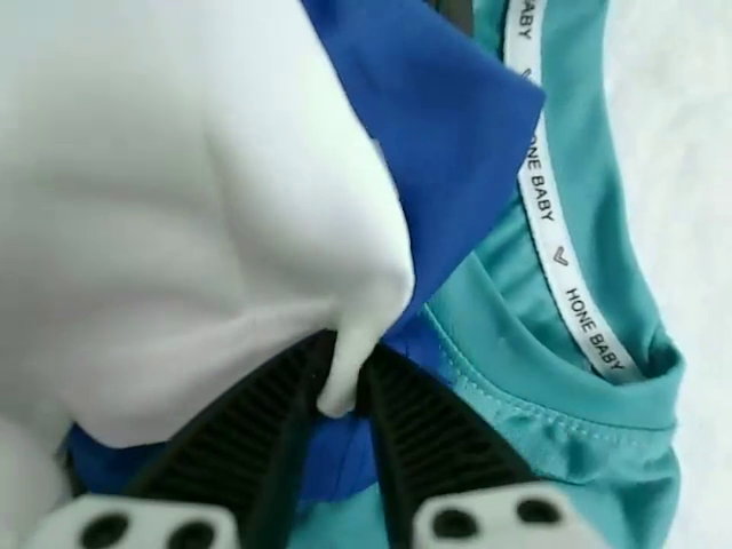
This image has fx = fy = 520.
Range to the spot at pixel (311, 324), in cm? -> 13.7 cm
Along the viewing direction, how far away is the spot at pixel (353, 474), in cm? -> 14.6 cm
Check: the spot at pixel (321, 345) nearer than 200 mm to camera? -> Yes
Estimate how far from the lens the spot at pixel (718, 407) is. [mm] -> 152 mm
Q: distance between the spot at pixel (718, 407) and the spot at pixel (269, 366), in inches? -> 5.2 in
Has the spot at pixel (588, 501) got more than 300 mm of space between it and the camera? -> No
